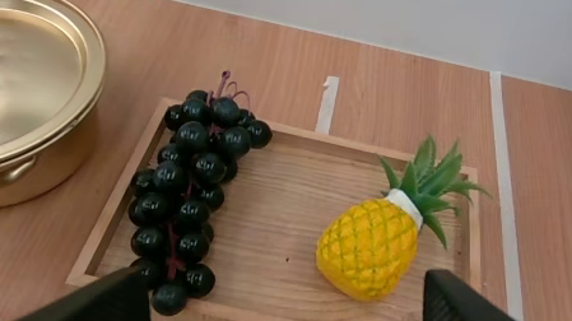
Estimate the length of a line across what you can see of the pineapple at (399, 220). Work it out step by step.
Physical span ~ 12.6 cm
Edge pixels: (345, 292), (457, 144)
Apparent span = sqrt((457 - 345)**2 + (292 - 144)**2) = 186 px
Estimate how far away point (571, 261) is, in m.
0.40
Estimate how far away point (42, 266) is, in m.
0.33
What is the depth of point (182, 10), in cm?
49.9
